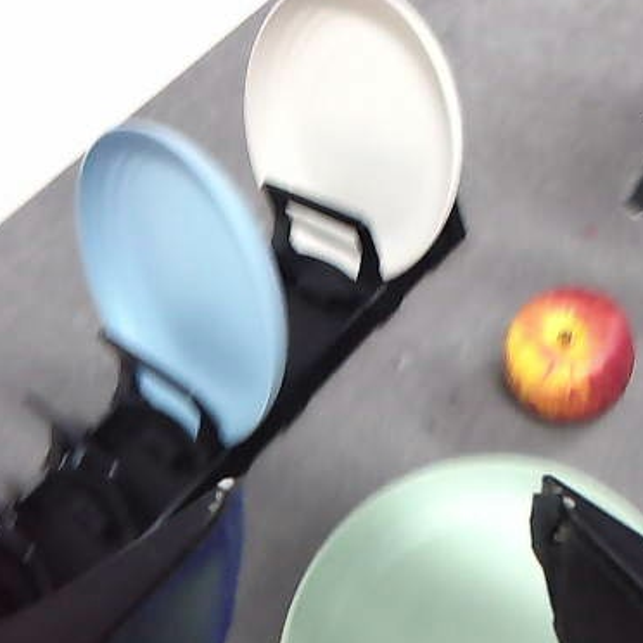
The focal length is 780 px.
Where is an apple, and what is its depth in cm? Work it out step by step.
Position in the image: (567, 355)
Opposite edges: (569, 287), (569, 422)
Size in pixels = 422 - 287 = 135 px
Actual size ≈ 7.6 cm
Depth = focal length × actual size / size in pixels = 780 × 7.6 / 135 = 43.9 cm
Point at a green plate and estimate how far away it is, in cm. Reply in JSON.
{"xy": [429, 624], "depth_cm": 41.0}
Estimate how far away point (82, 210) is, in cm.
50.6
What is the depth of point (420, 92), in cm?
50.9
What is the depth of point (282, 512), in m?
0.483
